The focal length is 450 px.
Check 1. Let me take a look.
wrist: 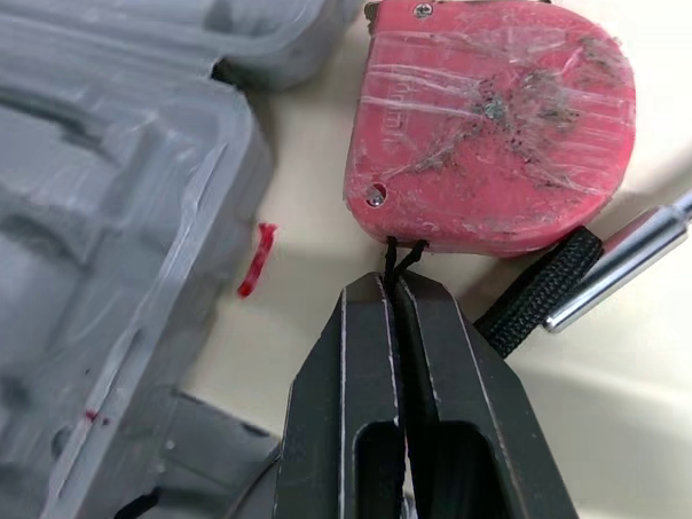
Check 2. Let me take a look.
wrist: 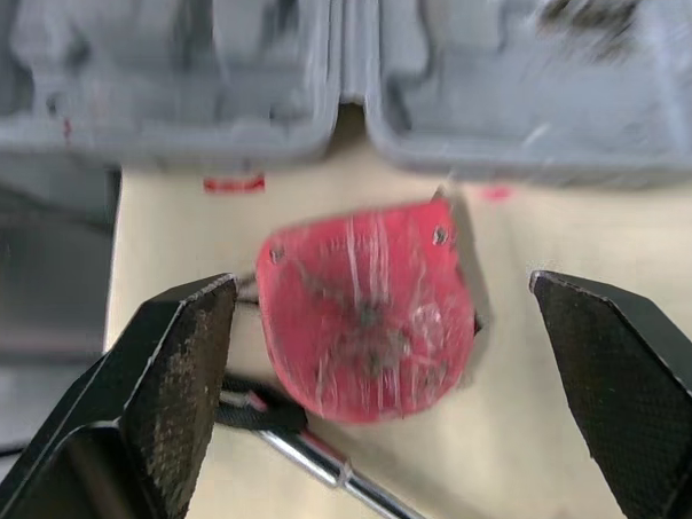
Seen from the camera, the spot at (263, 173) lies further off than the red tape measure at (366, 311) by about 2.3 cm.
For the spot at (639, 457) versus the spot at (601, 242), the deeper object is the spot at (601, 242).
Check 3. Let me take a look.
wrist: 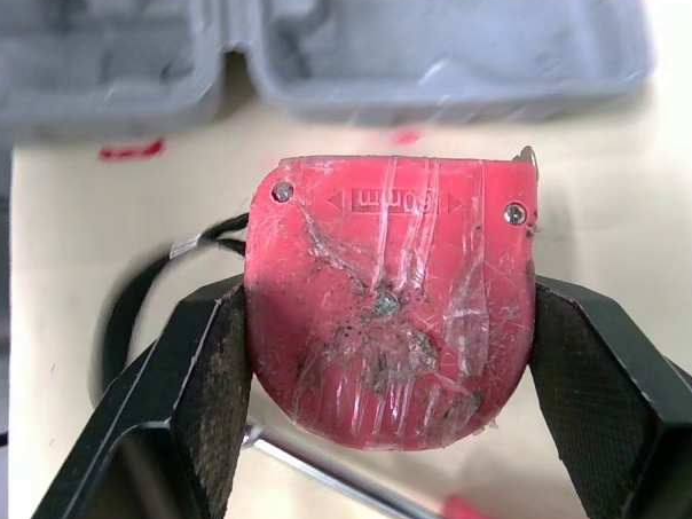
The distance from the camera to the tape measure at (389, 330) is 8.4 cm.
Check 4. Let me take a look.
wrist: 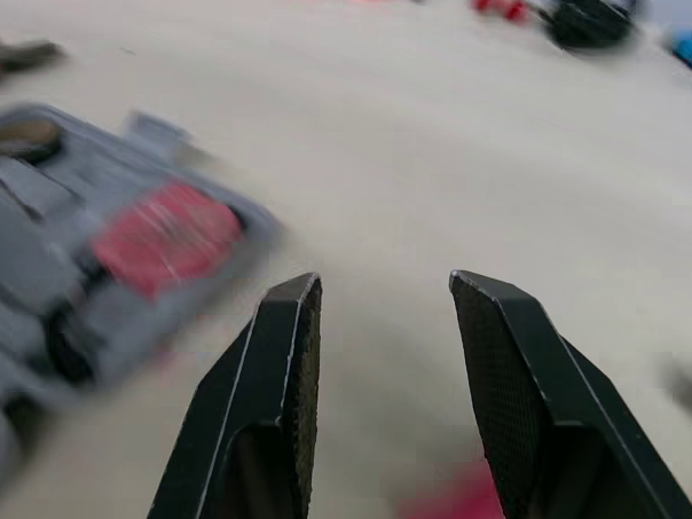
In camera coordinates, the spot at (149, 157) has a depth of 26.1 cm.
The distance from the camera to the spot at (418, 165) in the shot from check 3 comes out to 8.9 cm.
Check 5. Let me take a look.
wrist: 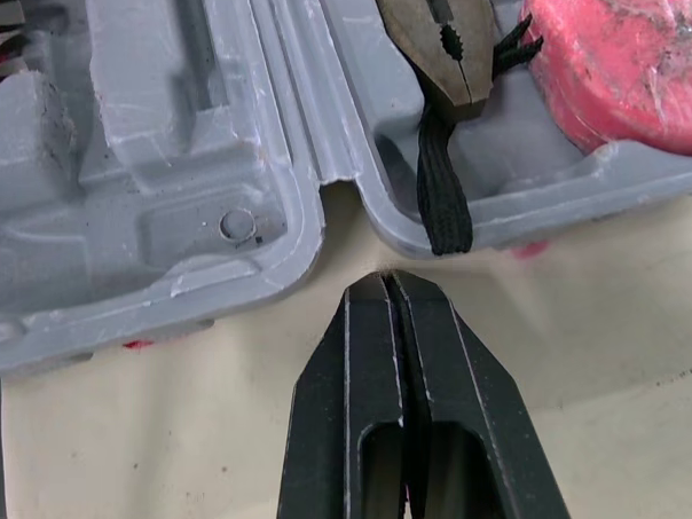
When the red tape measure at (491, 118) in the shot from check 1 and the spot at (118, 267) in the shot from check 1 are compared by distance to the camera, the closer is the red tape measure at (491, 118) in the shot from check 1.
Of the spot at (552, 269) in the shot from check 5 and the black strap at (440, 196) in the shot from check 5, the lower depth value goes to the black strap at (440, 196) in the shot from check 5.
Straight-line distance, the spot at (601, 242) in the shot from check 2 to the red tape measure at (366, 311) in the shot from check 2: 8.4 cm.
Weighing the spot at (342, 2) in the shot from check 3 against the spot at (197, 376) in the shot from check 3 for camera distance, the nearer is the spot at (197, 376) in the shot from check 3.
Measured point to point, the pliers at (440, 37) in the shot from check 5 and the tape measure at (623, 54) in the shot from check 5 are 3.8 cm apart.
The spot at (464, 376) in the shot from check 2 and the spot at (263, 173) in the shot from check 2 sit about 9.1 cm from each other.
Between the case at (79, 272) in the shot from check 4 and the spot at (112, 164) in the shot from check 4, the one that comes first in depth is the case at (79, 272) in the shot from check 4.
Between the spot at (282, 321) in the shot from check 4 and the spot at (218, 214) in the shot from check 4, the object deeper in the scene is the spot at (218, 214) in the shot from check 4.
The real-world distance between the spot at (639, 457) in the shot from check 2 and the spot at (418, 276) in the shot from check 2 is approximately 7.1 cm.
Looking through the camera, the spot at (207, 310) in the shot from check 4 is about 20.3 cm away.
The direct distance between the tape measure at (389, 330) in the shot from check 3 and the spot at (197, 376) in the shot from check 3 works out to 3.6 cm.
